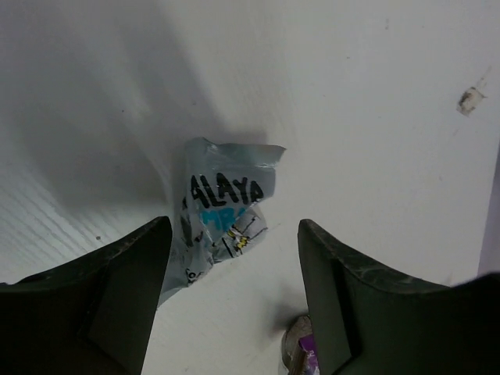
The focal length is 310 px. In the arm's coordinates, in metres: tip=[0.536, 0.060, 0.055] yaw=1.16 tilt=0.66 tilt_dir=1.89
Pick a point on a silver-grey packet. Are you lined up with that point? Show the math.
Silver-grey packet: pixel (225, 196)
Spot straight below the gripper: (226, 218)
Gap right in the image ≈ 0.001 m
Gap up in the image ≈ 0.011 m
Image right, in the arm's axes = (cos(yaw), sin(yaw)) = (cos(1.16), sin(1.16)) = (0.399, 0.917)
Image up, in the arm's axes = (-sin(yaw), cos(yaw)) = (-0.917, 0.399)
Move = gap right × image right + gap up × image up = 0.001 × (0.399, 0.917) + 0.011 × (-0.917, 0.399) = (-0.010, 0.005) m
Target = tip + move = (0.536, 0.060) + (-0.010, 0.005) = (0.526, 0.065) m
Distance to move = √((-0.010)² + 0.005²) = 0.011 m
Lined up (within 0.02 m)? 0.011 < 0.02, so yes
